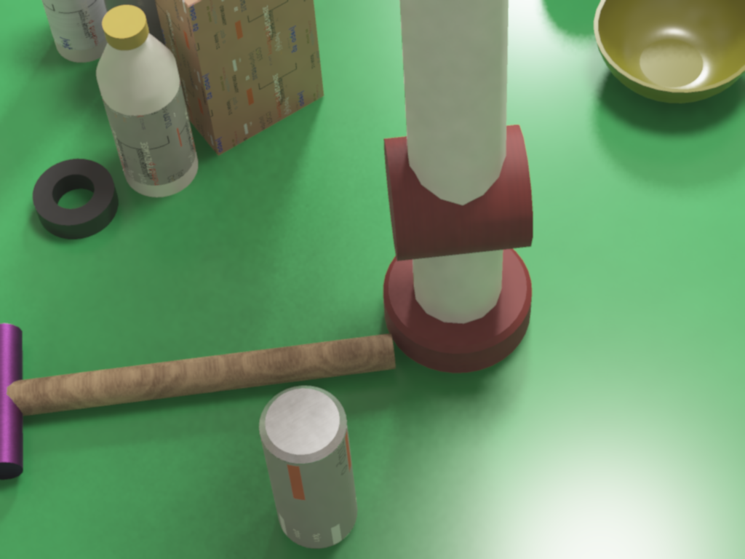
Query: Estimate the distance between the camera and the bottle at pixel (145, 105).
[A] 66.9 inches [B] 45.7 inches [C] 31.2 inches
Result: B
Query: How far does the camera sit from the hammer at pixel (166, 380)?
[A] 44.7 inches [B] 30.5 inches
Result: A
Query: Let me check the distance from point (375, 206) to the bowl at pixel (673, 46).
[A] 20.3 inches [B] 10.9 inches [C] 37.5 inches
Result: B
